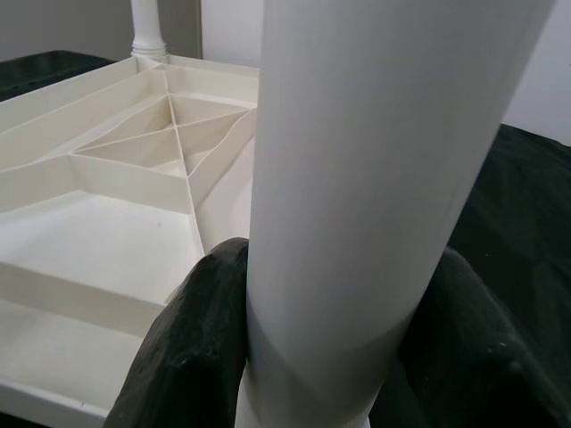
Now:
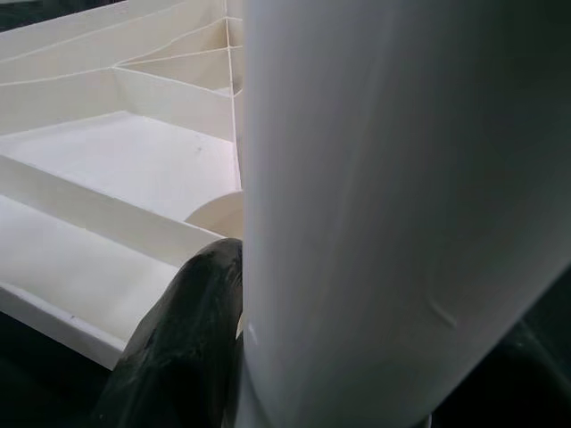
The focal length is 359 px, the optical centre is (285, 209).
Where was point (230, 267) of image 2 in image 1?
on the gripper
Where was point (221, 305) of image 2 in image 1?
on the gripper
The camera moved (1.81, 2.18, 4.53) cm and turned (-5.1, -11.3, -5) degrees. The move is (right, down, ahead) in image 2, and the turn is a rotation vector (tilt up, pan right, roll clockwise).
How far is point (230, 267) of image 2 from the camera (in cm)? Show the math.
In image 1: it moves with the camera, so can't triangulate
Depth by eye ~ 7.4 cm
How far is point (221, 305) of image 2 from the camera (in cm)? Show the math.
In image 1: it moves with the camera, so can't triangulate
Depth by eye ~ 6.6 cm
